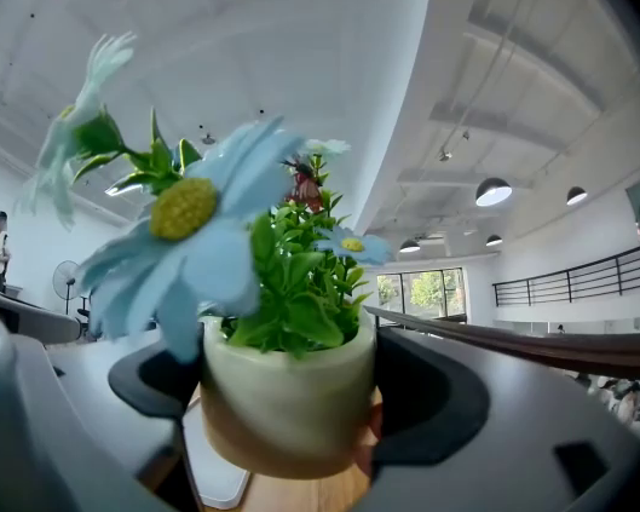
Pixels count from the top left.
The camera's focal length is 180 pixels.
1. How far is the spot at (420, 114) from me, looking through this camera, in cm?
90.9
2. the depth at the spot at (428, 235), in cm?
500.0
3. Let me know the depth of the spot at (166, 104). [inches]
64.4
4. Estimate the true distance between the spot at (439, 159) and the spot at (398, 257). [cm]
407.3
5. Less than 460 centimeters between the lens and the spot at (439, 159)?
yes
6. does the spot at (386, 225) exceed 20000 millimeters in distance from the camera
no
